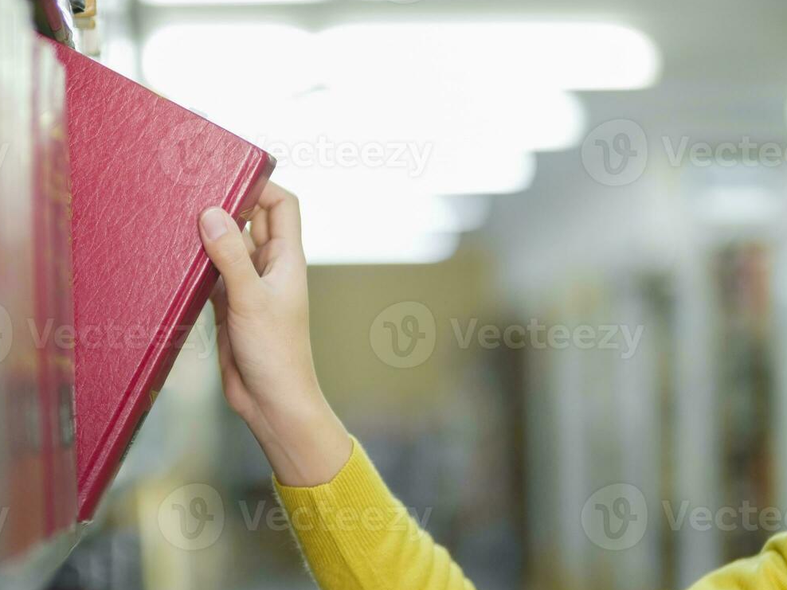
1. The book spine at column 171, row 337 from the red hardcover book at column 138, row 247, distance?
52 millimetres
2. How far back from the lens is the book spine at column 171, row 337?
Depth: 693 millimetres.
